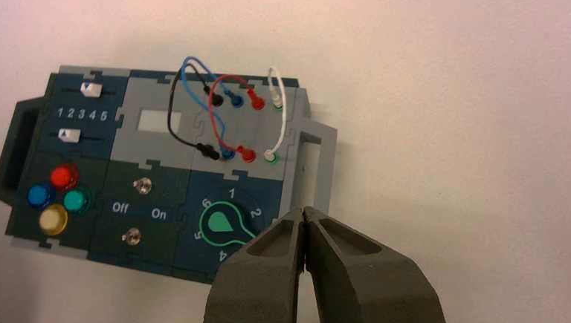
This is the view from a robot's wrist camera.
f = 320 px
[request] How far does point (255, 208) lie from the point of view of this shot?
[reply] 31 cm
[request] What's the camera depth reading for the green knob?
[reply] 29 cm
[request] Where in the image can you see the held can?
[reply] I can't tell, because I don't see any held can.
